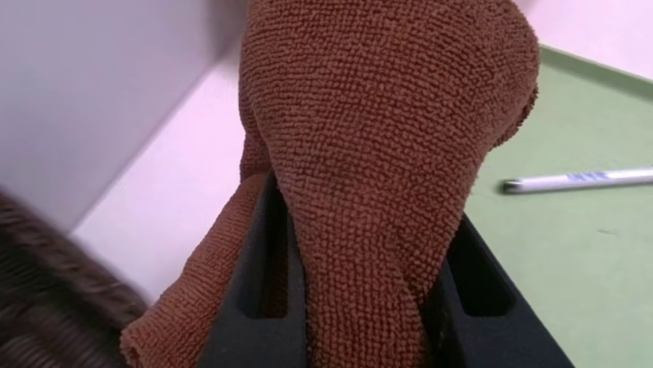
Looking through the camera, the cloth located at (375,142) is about 8.5 cm away.
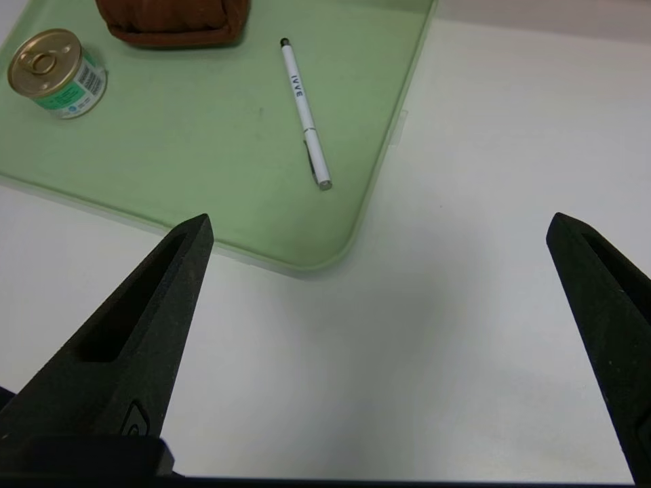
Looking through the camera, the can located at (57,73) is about 35.6 cm away.
